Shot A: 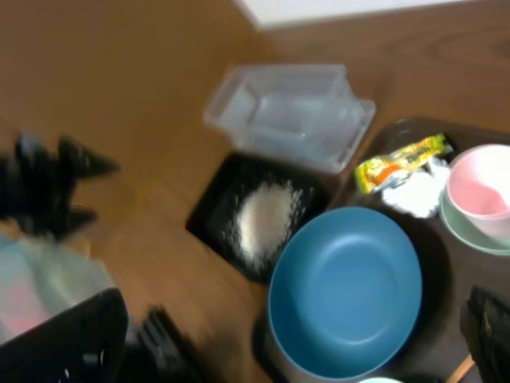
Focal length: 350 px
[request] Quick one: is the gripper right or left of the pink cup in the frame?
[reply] left
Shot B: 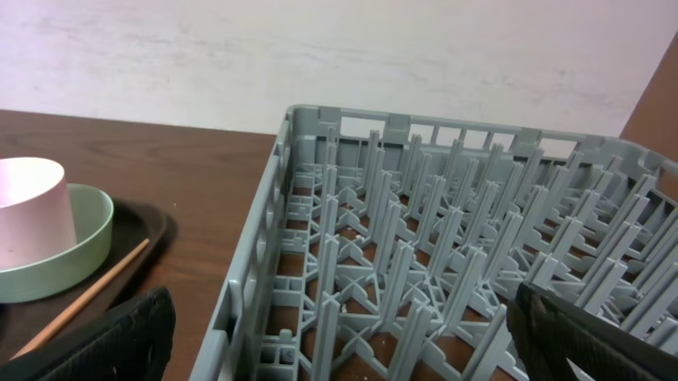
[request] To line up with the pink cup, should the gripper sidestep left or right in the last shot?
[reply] left
